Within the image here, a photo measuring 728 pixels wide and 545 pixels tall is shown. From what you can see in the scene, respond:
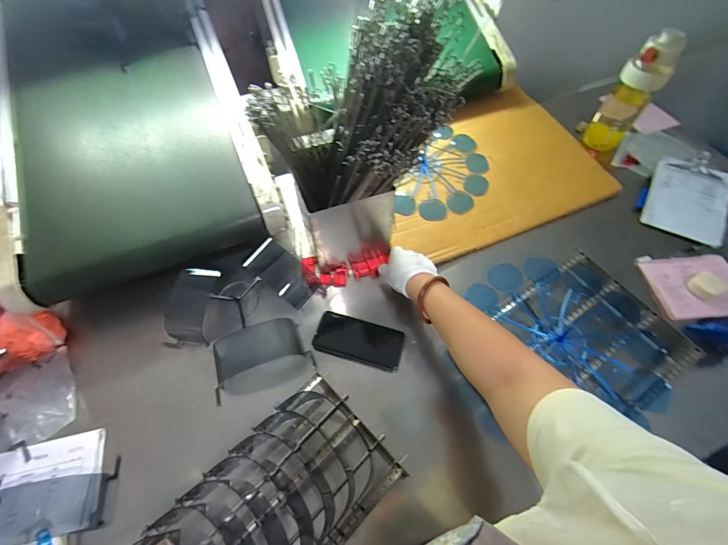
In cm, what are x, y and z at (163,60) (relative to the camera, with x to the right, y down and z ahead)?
(-46.3, -49.1, 76.3)

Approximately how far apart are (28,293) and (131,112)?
0.413 meters

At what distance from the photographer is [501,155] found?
85.8 centimetres

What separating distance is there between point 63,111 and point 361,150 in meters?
0.693

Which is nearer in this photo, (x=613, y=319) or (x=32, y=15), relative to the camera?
(x=613, y=319)

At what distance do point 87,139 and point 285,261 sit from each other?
18.49 inches

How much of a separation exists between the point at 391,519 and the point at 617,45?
1.461 metres

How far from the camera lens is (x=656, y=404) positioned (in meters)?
0.508

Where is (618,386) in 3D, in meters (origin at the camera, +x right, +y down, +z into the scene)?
(0.397, 0.178, 0.515)

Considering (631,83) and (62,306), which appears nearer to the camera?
(62,306)

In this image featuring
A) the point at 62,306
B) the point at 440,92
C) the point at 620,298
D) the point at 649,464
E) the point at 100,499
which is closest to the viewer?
the point at 649,464

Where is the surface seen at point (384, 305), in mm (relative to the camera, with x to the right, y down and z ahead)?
(42, 69, 685)

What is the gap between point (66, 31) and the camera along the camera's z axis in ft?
2.407

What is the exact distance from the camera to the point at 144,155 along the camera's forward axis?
2.187 ft

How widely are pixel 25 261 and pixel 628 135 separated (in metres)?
1.419

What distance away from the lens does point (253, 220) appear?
63.6 centimetres

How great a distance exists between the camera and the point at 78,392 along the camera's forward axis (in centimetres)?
57.5

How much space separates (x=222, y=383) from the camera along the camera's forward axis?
1.899 ft

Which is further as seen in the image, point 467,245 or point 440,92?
point 467,245

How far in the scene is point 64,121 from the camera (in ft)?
2.243

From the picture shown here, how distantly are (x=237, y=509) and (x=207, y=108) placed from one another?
0.743 m

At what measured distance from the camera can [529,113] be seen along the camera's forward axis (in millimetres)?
857

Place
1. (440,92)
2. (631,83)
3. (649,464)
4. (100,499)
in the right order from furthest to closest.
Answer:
(631,83) → (100,499) → (440,92) → (649,464)
